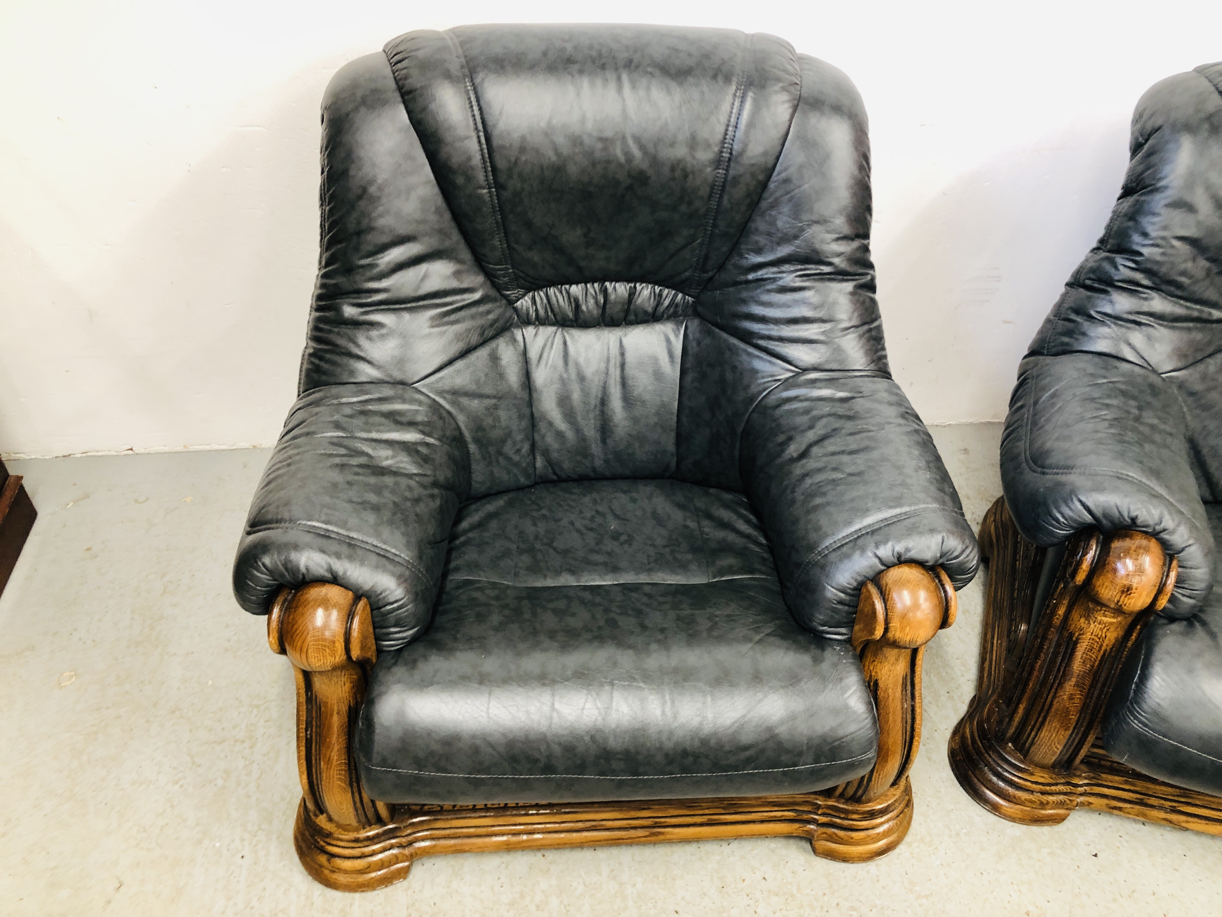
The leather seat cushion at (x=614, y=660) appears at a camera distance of 148.8cm.
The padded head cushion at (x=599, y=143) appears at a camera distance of 160.5cm.
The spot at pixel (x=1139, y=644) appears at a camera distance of 155.7cm.
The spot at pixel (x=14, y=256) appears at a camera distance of 206.5cm.
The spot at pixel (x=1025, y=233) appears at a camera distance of 219.1cm.
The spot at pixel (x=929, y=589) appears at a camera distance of 146.2cm.
